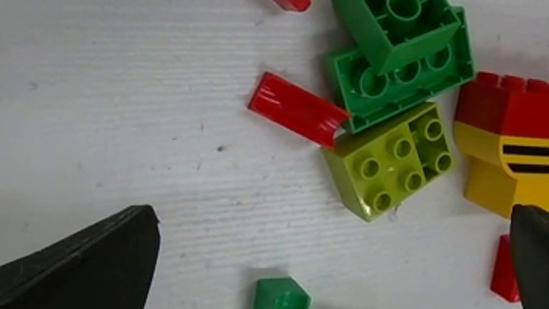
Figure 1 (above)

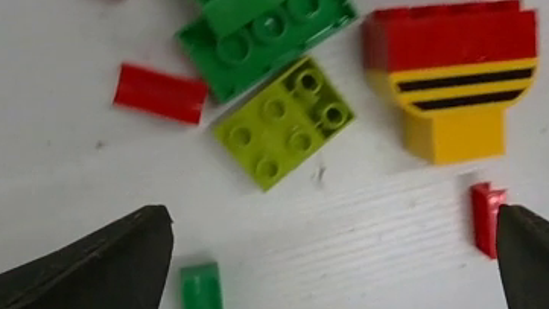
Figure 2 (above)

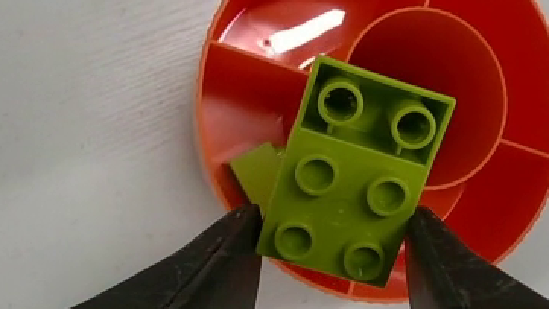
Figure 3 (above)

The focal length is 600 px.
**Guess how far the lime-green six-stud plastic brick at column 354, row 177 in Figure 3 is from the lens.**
139 mm or so.

